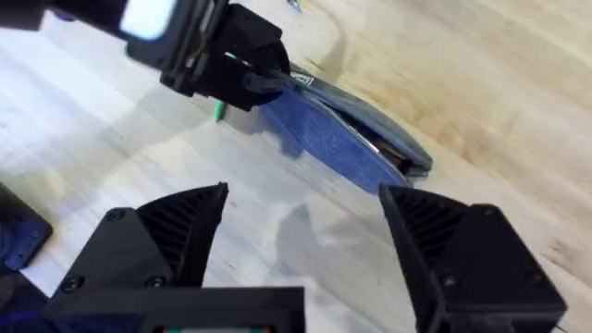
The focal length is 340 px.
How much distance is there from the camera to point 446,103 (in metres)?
0.42

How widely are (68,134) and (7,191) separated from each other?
0.361 ft

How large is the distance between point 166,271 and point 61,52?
515 mm

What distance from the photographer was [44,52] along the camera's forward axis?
0.49 metres

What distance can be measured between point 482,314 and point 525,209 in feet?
1.21

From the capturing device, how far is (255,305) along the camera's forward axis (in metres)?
0.10

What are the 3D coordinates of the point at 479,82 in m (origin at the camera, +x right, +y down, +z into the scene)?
(0.224, -0.099, 0.422)

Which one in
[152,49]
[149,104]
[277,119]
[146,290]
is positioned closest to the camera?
[146,290]

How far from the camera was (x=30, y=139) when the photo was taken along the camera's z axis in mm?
472

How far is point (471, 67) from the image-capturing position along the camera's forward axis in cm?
42.6

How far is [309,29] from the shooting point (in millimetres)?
453

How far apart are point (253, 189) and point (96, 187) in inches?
8.47

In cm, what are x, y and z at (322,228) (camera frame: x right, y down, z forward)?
(2.8, 8.3, 42.0)

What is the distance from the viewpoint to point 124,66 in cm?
47.3

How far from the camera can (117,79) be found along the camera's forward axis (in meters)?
0.47

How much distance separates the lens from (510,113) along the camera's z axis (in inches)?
16.32

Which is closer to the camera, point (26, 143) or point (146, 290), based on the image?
point (146, 290)

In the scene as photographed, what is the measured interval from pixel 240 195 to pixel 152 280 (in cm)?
32.6

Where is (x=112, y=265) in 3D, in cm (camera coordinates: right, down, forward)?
(-6.4, 3.6, 11.6)

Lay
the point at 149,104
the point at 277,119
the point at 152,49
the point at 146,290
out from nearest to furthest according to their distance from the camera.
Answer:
the point at 146,290 < the point at 152,49 < the point at 277,119 < the point at 149,104

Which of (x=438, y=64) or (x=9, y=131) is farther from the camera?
(x=9, y=131)

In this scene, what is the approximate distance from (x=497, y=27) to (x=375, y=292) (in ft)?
1.20

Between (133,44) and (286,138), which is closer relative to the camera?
(133,44)
